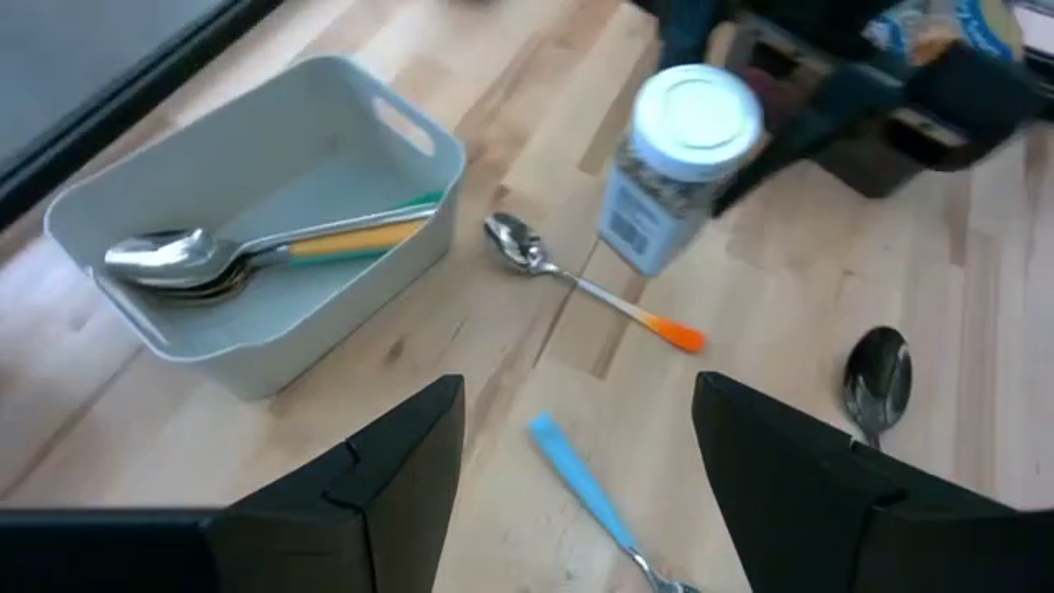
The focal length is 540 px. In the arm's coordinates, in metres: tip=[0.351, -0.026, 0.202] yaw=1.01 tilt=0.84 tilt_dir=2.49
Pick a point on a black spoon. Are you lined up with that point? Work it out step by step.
Black spoon: at (876, 384)
Where the gripper would land if it went straight down: (514, 516)
Gap right in the image ≈ 0.228 m
Gap up in the image ≈ 0.076 m
Image right, in the arm's axes = (cos(yaw), sin(yaw)) = (cos(1.01), sin(1.01)) = (0.532, 0.847)
Image up, in the arm's axes = (-sin(yaw), cos(yaw)) = (-0.847, 0.532)
Move = gap right × image right + gap up × image up = 0.228 × (0.532, 0.847) + 0.076 × (-0.847, 0.532) = (0.057, 0.234) m
Target = tip + move = (0.351, -0.026) + (0.057, 0.234) = (0.408, 0.208) m
Distance to move = √(0.057² + 0.234²) = 0.241 m
Lined up (within 0.02 m)? 0.241 ≥ 0.02, so no
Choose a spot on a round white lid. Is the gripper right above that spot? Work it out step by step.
Round white lid: at (697, 109)
Where the gripper would land if it went straight down: (514, 516)
Gap right in the image ≈ 0.054 m
Gap up in the image ≈ 0.120 m
Image right, in the arm's axes = (cos(yaw), sin(yaw)) = (cos(1.01), sin(1.01)) = (0.532, 0.847)
Image up, in the arm's axes = (-sin(yaw), cos(yaw)) = (-0.847, 0.532)
Move = gap right × image right + gap up × image up = 0.054 × (0.532, 0.847) + 0.120 × (-0.847, 0.532) = (-0.073, 0.110) m
Target = tip + move = (0.351, -0.026) + (-0.073, 0.110) = (0.278, 0.084) m
Distance to move = √((-0.073)² + 0.110²) = 0.132 m
Lined up (within 0.02 m)? 0.132 ≥ 0.02, so no
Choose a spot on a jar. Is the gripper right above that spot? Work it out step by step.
Jar: at (689, 140)
Where the gripper would land if it went straight down: (514, 516)
Gap right in the image ≈ 0.050 m
Gap up in the image ≈ 0.107 m
Image right, in the arm's axes = (cos(yaw), sin(yaw)) = (cos(1.01), sin(1.01)) = (0.532, 0.847)
Image up, in the arm's axes = (-sin(yaw), cos(yaw)) = (-0.847, 0.532)
Move = gap right × image right + gap up × image up = 0.050 × (0.532, 0.847) + 0.107 × (-0.847, 0.532) = (-0.064, 0.099) m
Target = tip + move = (0.351, -0.026) + (-0.064, 0.099) = (0.287, 0.073) m
Distance to move = √((-0.064)² + 0.099²) = 0.118 m
Lined up (within 0.02 m)? 0.118 ≥ 0.02, so no
